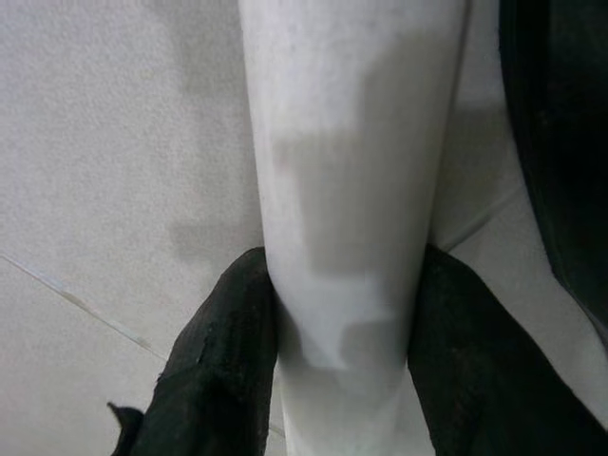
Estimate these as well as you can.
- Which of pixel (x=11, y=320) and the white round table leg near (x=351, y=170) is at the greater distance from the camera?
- pixel (x=11, y=320)
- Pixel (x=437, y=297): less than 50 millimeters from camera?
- nope
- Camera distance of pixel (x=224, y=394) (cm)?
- 6.0 centimeters
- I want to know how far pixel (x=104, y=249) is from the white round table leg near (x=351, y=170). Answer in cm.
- 8.3 centimeters
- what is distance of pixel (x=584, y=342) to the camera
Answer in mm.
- 112 millimeters
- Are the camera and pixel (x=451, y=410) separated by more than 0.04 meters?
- yep
